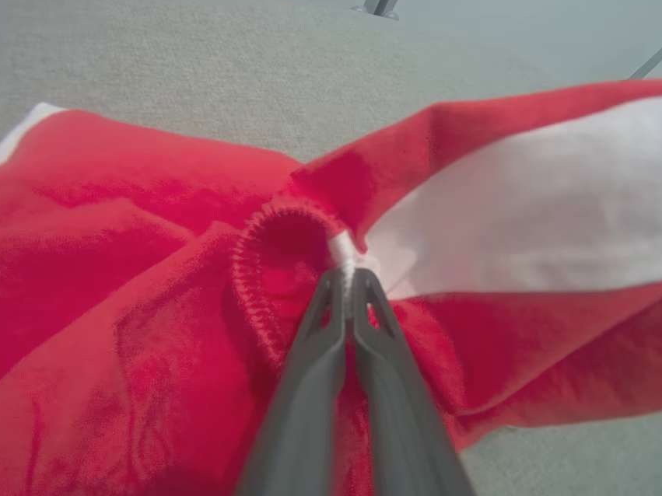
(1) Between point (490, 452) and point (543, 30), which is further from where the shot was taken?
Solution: point (543, 30)
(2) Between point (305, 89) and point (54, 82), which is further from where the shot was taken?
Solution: point (305, 89)
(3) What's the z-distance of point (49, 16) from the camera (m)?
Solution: 0.182 m
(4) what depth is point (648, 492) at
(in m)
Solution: 0.188 m
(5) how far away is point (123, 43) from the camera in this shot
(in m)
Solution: 0.189 m
